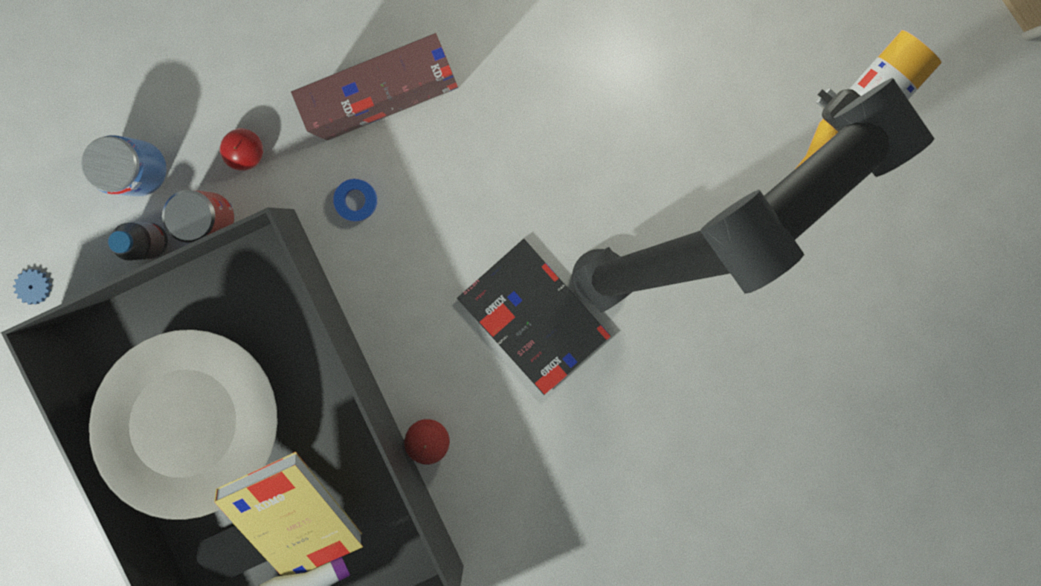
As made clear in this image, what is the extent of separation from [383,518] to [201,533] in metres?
0.278

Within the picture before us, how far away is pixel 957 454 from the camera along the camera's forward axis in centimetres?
162.5

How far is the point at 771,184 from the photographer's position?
1.598m

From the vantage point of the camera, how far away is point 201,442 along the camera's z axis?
4.884ft

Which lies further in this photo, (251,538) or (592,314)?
(592,314)

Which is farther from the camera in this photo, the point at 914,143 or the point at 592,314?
the point at 592,314

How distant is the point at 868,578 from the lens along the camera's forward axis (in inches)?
64.44

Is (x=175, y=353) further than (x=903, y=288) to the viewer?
No

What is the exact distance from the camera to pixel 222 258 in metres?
1.601

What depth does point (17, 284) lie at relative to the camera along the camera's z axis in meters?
1.593

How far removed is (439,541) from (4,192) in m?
0.831

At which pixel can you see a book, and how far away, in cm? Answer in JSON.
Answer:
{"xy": [288, 516], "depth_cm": 144.5}

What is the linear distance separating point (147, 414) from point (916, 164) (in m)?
1.164

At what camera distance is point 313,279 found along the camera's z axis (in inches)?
59.21

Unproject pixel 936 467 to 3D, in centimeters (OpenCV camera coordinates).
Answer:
(63.4, 26.6, 162.6)

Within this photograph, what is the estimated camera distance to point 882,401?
5.313 ft

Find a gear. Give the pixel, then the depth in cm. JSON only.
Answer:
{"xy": [37, 288], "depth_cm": 159.3}

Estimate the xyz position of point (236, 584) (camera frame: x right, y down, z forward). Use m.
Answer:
(-0.435, 0.445, 1.633)

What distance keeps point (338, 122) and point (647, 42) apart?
0.474m
